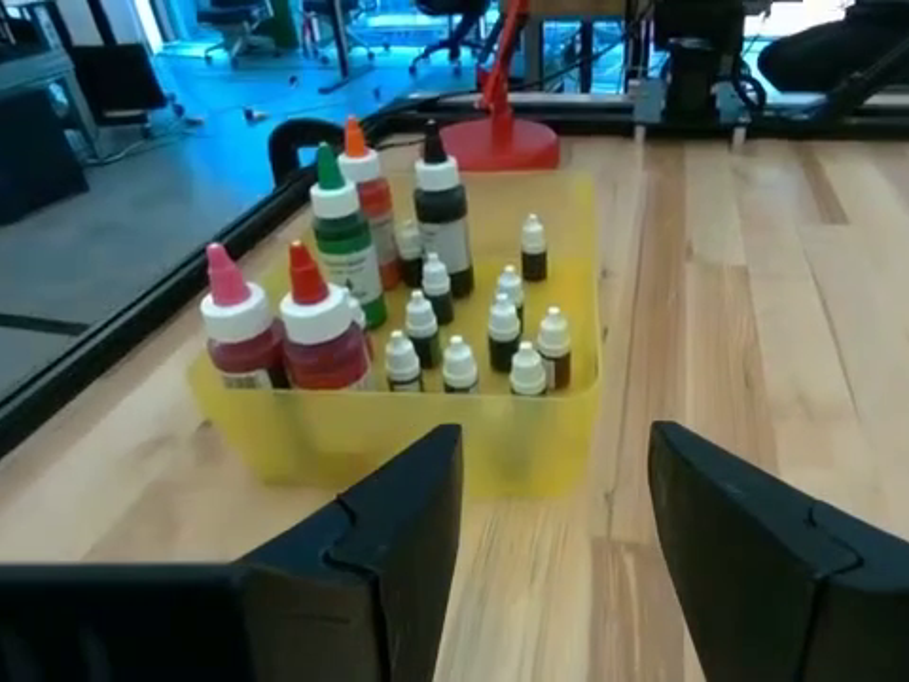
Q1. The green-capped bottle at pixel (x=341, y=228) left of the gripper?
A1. Yes

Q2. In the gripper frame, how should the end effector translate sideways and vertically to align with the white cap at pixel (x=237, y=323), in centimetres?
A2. Left by 12.0 cm and down by 2.1 cm

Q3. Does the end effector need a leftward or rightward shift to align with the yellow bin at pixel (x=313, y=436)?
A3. Left

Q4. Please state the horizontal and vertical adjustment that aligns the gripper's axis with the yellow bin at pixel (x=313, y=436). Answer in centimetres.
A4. Left by 9.5 cm and down by 7.3 cm

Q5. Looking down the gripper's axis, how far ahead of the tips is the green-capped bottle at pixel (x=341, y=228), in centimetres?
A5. Roughly 26.7 cm

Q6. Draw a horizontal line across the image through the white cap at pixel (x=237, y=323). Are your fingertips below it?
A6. Yes

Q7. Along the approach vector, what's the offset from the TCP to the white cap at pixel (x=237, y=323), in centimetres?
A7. Roughly 14.3 cm

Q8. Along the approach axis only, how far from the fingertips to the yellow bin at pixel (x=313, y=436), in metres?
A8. Roughly 0.143 m

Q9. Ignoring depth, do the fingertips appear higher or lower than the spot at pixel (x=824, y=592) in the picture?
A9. Higher

